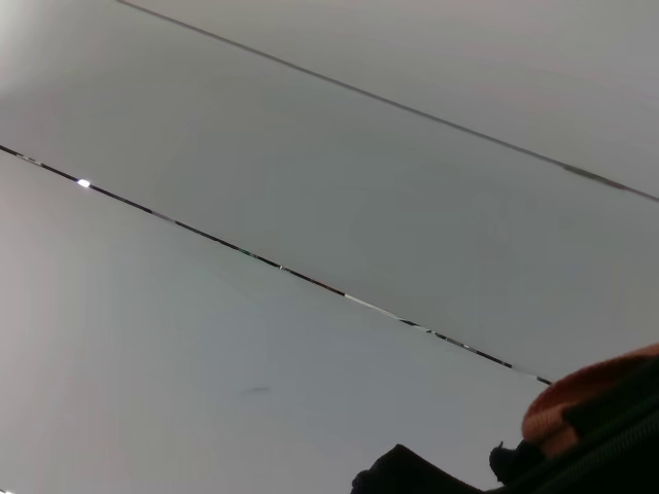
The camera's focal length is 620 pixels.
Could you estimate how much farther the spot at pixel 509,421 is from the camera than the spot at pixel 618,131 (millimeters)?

378

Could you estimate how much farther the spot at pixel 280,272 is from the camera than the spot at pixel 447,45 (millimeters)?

449

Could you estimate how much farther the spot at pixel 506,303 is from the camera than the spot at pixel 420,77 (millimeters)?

235

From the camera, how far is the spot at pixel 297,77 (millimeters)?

555

